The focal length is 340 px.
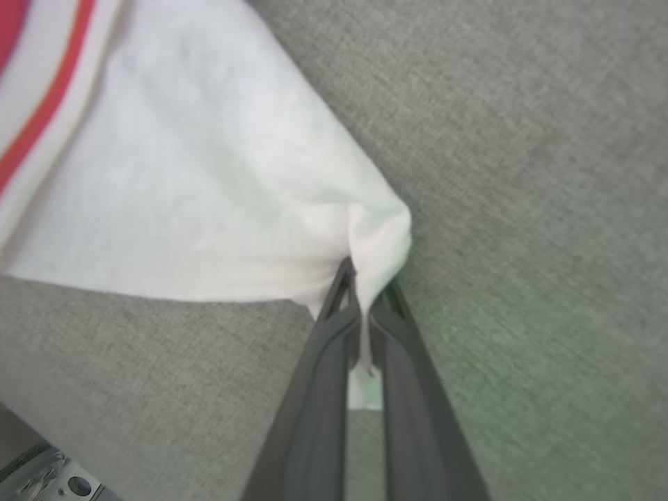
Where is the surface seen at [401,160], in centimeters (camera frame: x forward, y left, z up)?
(8.4, -1.7, 2.3)

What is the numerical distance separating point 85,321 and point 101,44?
0.083 meters

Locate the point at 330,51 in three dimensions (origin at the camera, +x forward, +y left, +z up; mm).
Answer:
(83, 1, 49)

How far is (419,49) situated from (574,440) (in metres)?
0.115

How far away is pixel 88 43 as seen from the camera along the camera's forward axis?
0.093 m

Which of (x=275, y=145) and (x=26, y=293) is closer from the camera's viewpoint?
(x=275, y=145)

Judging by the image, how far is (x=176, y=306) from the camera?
0.345 ft

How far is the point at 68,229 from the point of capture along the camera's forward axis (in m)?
0.104

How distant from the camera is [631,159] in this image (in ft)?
0.251

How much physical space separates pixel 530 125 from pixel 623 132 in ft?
0.076

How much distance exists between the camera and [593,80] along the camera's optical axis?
0.246 feet

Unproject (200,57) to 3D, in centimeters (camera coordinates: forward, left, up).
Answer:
(8.7, 3.4, 4.9)

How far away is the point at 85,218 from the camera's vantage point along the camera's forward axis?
102mm

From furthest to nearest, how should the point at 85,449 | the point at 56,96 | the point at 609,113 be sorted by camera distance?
the point at 85,449
the point at 56,96
the point at 609,113

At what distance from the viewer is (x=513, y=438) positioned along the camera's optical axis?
9.4cm

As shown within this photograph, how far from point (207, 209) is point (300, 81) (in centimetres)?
4.1

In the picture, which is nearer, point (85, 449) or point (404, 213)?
point (404, 213)

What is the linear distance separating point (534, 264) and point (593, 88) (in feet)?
0.148

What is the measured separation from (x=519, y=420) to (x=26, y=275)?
158 mm

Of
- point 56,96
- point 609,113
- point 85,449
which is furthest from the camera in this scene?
point 85,449

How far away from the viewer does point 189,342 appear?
0.107m

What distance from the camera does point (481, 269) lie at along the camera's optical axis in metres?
0.086

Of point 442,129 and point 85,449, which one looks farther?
point 85,449
